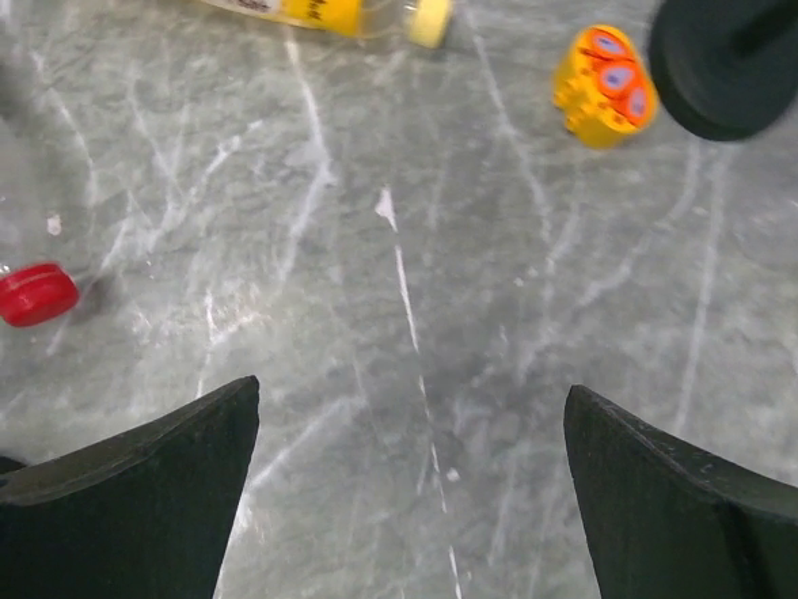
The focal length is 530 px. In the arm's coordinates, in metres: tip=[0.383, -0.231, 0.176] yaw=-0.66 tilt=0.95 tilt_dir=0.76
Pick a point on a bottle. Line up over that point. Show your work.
Bottle: at (37, 291)
Going straight down, the gripper lands at: (368, 373)
Error right in the picture ≈ -0.154 m
Error up in the picture ≈ 0.037 m
Picture right, in the arm's axes = (cos(yaw), sin(yaw)) = (cos(-0.66), sin(-0.66)) = (0.790, -0.613)
Picture up, in the arm's axes = (-sin(yaw), cos(yaw)) = (0.613, 0.790)
Move = error right × picture right + error up × picture up = -0.154 × (0.790, -0.613) + 0.037 × (0.613, 0.790) = (-0.099, 0.124) m
New position = tip + move = (0.383, -0.231) + (-0.099, 0.124) = (0.284, -0.107) m
Distance to move = √((-0.099)² + 0.124²) = 0.159 m
Lined up before the move (within 0.02 m)? 0.159 ≥ 0.02, so no
